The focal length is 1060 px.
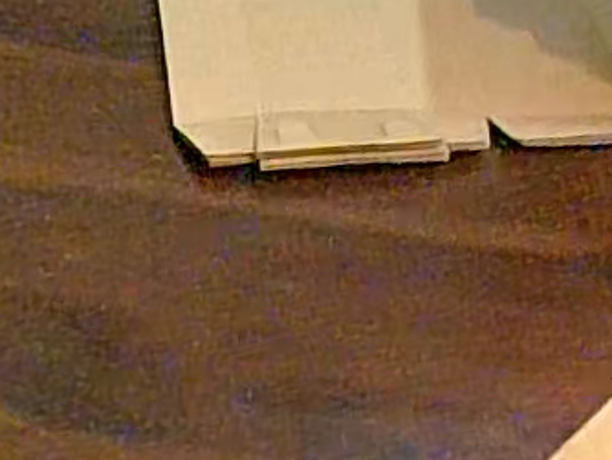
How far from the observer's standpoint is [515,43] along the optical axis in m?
0.685

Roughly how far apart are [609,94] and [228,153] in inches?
9.80

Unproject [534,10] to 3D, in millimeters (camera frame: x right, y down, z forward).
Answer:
(156, -150, 704)

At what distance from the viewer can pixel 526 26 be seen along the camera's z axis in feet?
2.281

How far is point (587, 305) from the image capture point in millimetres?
527

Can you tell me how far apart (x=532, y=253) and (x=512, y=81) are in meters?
0.151

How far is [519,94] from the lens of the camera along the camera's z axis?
64.7 centimetres

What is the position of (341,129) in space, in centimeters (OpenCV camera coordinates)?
(2.0, -5.7, 59.2)

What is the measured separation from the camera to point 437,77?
2.148ft

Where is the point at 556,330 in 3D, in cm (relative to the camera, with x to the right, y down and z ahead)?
(12.3, 4.9, 51.9)

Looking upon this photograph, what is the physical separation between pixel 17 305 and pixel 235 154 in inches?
5.32

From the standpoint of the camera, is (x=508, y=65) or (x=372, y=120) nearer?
(x=372, y=120)

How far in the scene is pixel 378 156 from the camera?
587mm

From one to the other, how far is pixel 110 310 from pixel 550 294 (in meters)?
0.219

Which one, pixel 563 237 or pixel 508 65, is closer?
pixel 563 237

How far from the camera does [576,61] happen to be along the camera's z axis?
675mm

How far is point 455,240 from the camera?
563 mm

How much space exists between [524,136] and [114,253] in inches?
9.71

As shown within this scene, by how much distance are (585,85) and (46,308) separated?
1.158 ft

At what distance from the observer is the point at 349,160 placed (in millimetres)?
581

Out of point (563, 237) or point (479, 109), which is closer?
point (563, 237)
